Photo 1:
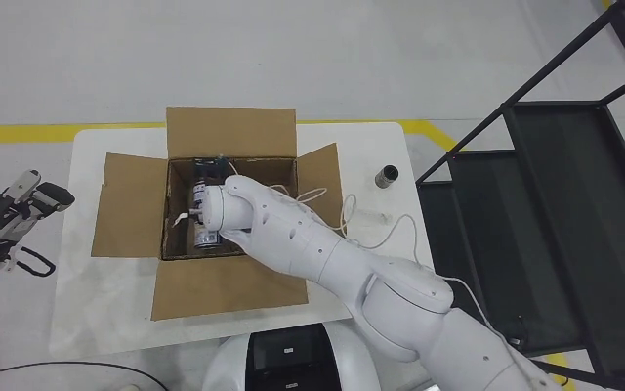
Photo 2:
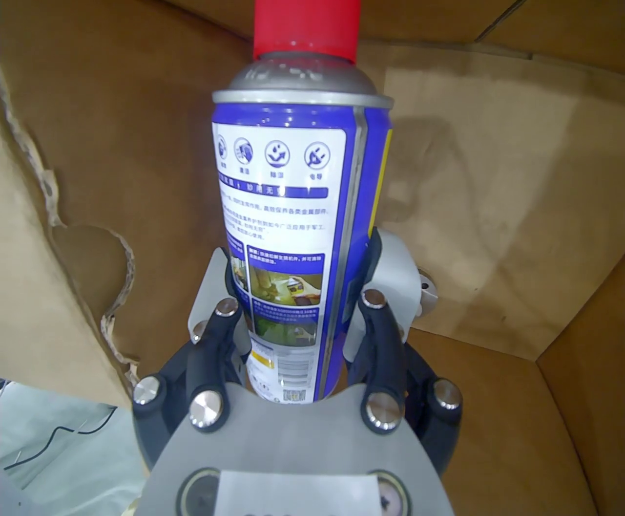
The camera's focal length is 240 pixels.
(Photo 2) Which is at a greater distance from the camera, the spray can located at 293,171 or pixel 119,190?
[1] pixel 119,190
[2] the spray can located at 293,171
1
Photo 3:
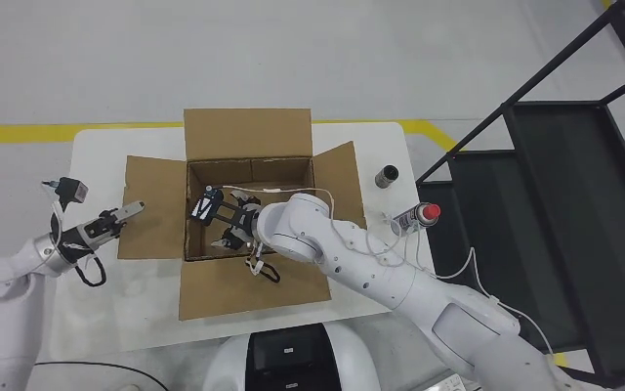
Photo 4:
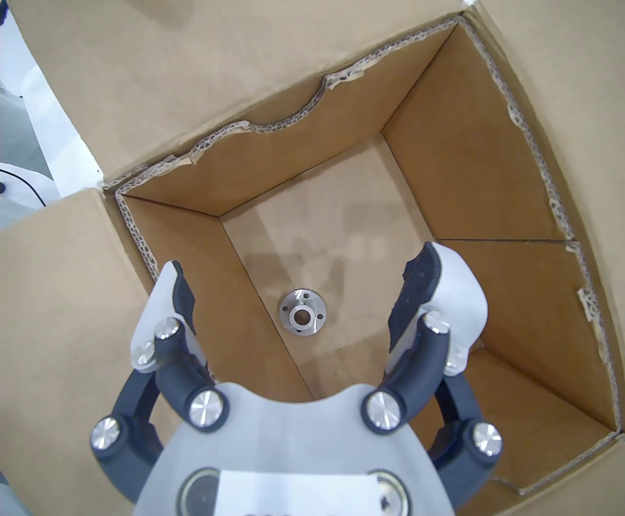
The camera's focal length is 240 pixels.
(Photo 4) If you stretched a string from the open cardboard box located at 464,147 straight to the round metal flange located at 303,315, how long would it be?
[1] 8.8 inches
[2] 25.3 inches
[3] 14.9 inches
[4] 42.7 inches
1
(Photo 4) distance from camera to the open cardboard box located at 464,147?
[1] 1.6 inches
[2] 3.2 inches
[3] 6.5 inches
3
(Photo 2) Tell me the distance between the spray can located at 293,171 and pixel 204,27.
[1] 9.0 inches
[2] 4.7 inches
2
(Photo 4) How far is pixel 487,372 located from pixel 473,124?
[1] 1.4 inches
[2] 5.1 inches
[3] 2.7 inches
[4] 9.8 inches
4
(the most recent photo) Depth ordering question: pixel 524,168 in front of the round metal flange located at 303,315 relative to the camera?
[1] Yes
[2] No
1
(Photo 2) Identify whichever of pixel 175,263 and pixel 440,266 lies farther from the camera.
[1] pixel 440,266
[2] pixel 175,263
1
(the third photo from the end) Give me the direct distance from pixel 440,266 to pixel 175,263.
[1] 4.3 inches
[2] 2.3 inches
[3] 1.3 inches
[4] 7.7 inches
4
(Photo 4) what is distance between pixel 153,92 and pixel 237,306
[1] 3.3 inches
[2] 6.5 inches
2
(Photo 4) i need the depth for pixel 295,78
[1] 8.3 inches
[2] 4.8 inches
2
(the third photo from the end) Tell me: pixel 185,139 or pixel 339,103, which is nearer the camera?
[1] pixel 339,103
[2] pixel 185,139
1
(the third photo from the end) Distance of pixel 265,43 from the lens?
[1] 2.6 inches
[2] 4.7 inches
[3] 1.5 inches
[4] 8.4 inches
1
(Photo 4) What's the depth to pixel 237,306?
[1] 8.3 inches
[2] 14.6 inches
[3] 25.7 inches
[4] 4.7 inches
1
